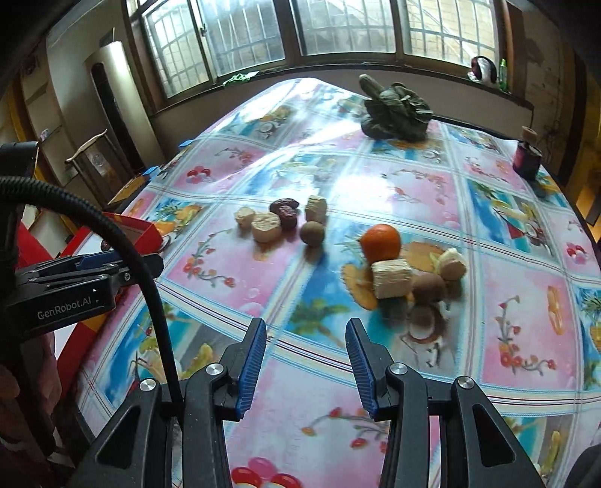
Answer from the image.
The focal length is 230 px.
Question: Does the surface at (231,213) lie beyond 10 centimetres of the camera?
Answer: yes

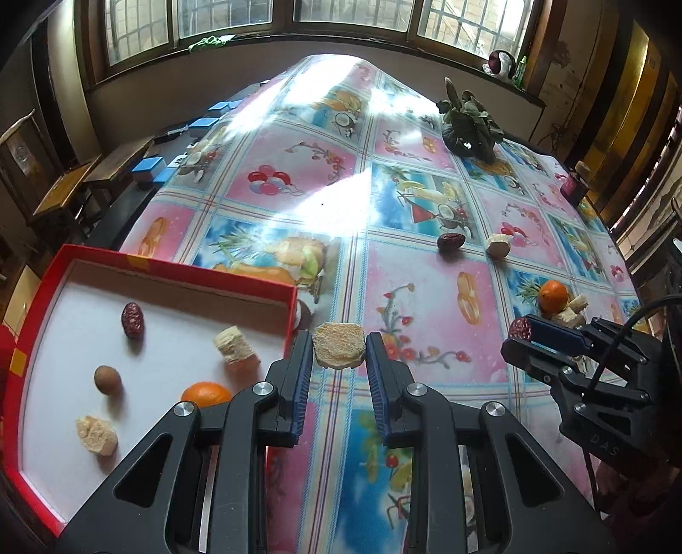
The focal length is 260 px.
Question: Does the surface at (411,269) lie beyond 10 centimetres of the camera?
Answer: yes

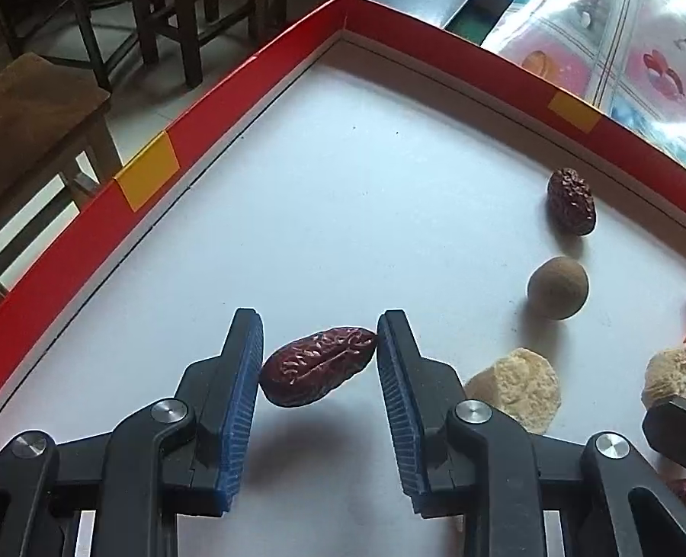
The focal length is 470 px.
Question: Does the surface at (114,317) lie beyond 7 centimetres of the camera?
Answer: yes

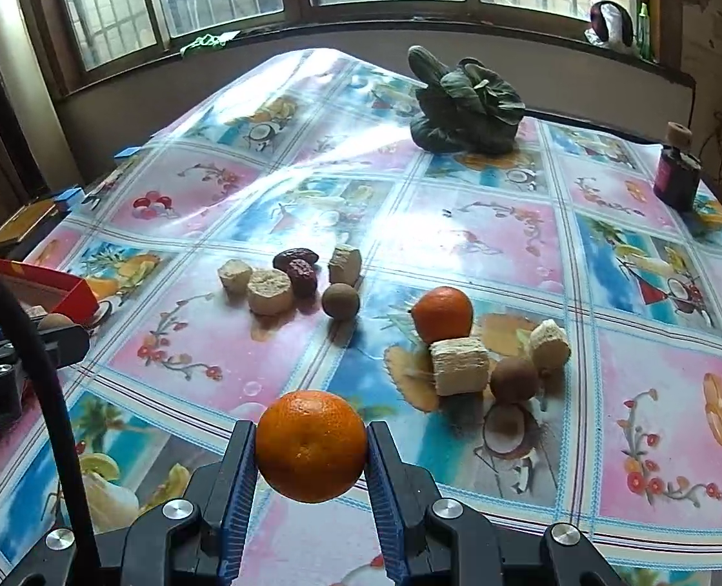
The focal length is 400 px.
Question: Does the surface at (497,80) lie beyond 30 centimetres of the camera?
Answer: yes

